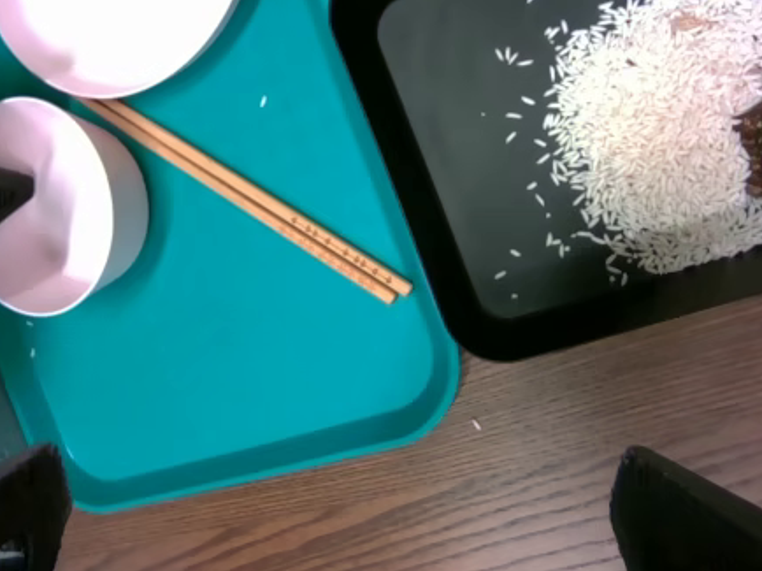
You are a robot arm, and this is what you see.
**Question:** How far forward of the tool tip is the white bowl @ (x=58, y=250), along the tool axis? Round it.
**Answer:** 25 cm in the pointing direction.

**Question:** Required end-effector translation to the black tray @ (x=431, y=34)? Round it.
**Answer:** Estimate: 4 cm to the right, 6 cm up and 22 cm forward.

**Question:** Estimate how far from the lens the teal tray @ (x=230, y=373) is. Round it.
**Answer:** The camera is 34 cm from the teal tray @ (x=230, y=373).

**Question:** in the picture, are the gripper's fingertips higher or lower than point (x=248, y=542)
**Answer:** The gripper's fingertips are higher in the picture.

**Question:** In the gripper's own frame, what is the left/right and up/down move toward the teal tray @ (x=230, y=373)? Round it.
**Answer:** In the end effector's frame, pointing the fingers straight at the teal tray @ (x=230, y=373) calls for a shift of 6 cm to the left and 13 cm down.

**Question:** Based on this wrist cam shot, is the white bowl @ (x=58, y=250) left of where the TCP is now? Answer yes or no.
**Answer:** yes

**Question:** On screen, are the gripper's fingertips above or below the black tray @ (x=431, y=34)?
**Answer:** In the picture, the gripper's fingertips are below the black tray @ (x=431, y=34).

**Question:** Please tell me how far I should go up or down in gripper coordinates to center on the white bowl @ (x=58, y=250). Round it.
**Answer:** In the gripper frame, the vertical correction needed to align with the white bowl @ (x=58, y=250) is 6 cm down.

